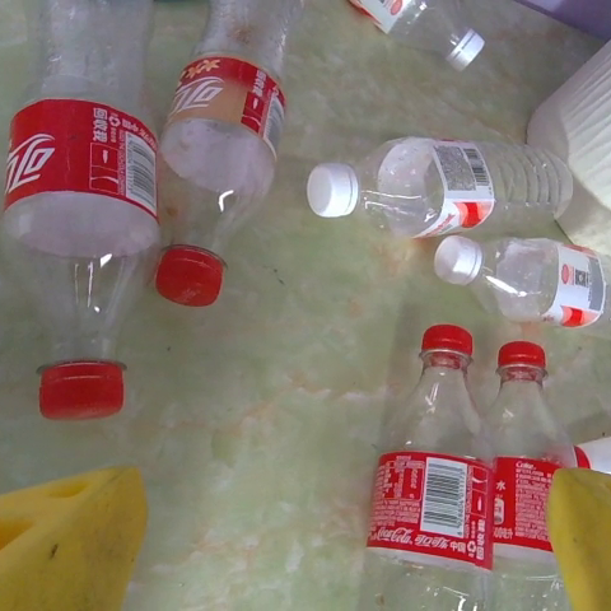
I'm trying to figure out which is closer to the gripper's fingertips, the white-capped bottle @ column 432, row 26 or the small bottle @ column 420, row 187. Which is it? small bottle
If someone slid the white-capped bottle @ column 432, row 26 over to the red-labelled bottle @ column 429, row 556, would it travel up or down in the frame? down
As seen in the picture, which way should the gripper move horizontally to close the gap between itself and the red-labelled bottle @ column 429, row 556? right
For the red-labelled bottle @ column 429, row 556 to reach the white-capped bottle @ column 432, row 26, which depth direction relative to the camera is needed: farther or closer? farther
